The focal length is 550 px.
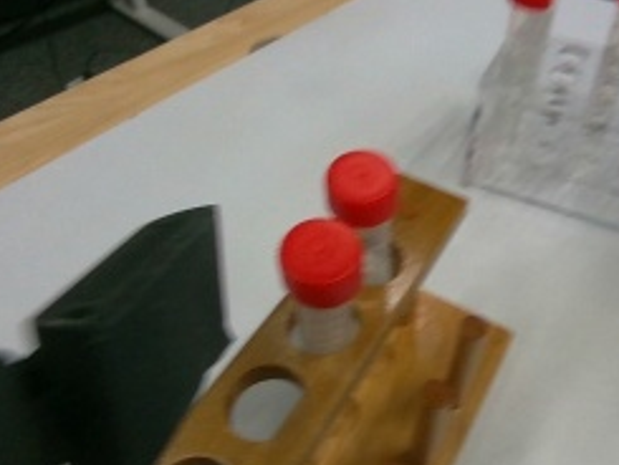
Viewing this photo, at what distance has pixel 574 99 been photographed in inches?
10.75

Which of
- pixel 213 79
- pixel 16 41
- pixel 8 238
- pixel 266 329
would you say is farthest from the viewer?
pixel 16 41

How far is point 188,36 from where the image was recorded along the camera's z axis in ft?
1.680

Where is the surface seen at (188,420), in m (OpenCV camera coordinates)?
(-0.032, 0.051, 0.157)

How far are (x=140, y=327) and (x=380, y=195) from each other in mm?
88

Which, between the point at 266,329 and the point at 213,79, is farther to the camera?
the point at 213,79

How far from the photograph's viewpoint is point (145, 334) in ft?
0.244

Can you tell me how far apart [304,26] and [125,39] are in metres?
1.399

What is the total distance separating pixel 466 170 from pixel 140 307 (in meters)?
0.279

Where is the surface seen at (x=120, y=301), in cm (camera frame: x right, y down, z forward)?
(-2.2, 0.8, 7.1)

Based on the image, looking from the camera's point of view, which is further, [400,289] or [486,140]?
[486,140]

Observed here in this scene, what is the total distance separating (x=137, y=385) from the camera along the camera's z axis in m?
0.074

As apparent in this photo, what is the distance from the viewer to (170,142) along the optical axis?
0.379 meters

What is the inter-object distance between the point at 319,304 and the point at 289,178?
0.220 m

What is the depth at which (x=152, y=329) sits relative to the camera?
2.99 inches

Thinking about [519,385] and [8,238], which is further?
[8,238]

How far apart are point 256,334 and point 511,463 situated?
0.128 metres

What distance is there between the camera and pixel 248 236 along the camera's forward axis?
318 millimetres

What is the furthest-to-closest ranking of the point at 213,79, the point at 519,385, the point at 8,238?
the point at 213,79 > the point at 8,238 > the point at 519,385

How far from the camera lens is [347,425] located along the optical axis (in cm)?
22.3

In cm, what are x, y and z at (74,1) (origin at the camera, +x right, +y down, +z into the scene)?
(-75.3, -75.4, 189.4)

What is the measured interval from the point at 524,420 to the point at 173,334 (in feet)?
0.659

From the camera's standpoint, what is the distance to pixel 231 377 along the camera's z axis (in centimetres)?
16.5
